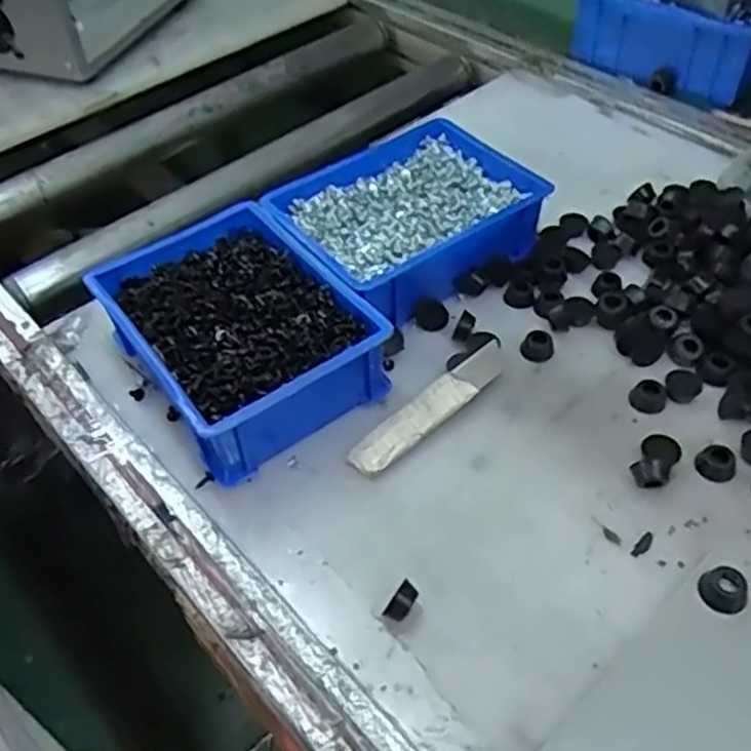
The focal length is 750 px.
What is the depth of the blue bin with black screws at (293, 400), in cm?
54.7
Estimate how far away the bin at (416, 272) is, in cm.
62.5
